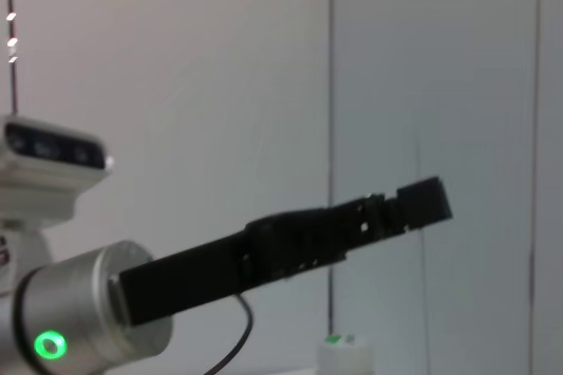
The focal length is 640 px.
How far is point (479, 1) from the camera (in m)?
0.652
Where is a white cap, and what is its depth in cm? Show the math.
Location: (343, 356)
Edge pixels: (318, 358), (373, 358)
Size in pixels = 373 − 318 = 55 px
Actual size ≈ 3.1 cm
Distance = focal length × actual size ÷ size in pixels = 640 × 3.1 ÷ 55 = 36.1 cm
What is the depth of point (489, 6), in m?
0.638
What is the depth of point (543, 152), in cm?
58.2
